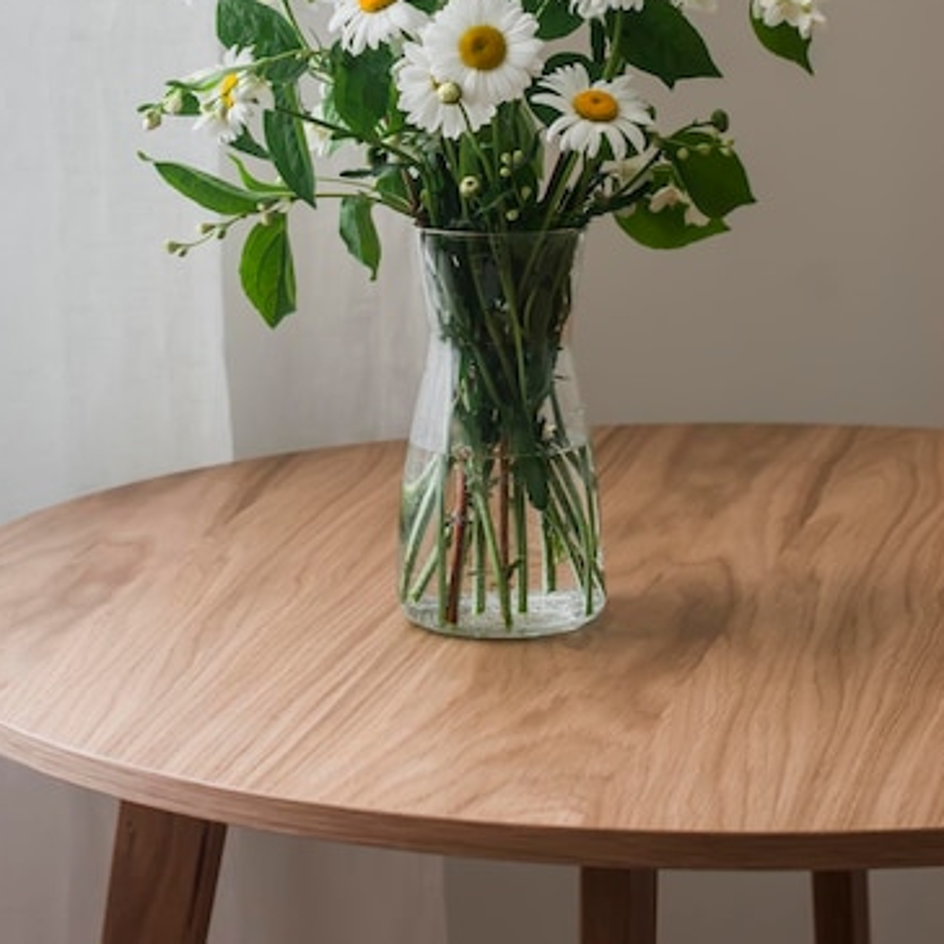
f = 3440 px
Let's figure out how wide the clear glass vase @ (499,447) is.
a) 24 cm
b) 41 cm
c) 8 cm
d) 14 cm
Answer:
c
How much length does the clear glass vase @ (499,447) have?
a) 38 cm
b) 19 cm
Answer:
b
Tell me the distance from the camera to the daisy with yellow center @ (483,50).
a) 252 cm
b) 159 cm
c) 100 cm
Answer:
b
How long would the green leaf @ (213,190) be if I held it up to a ruler?
a) 5 cm
b) 3 cm
c) 7 cm
d) 12 cm
Answer:
c
